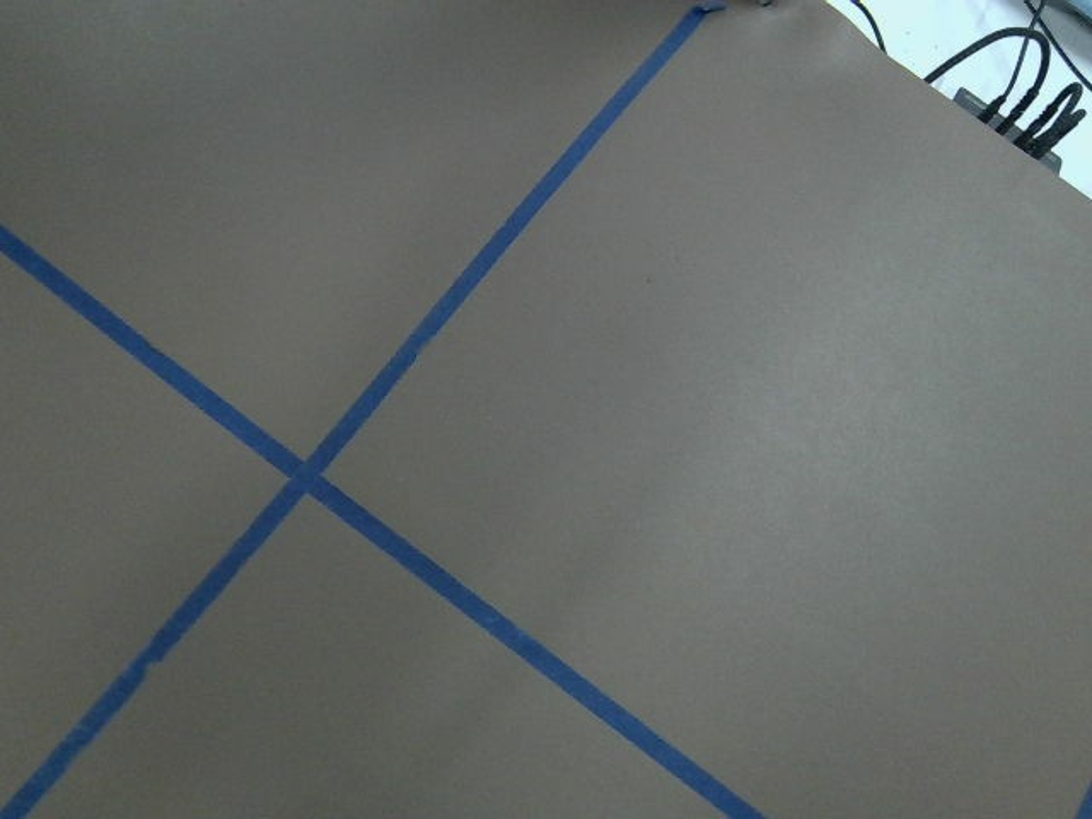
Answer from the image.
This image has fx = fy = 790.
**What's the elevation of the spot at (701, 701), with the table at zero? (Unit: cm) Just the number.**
0

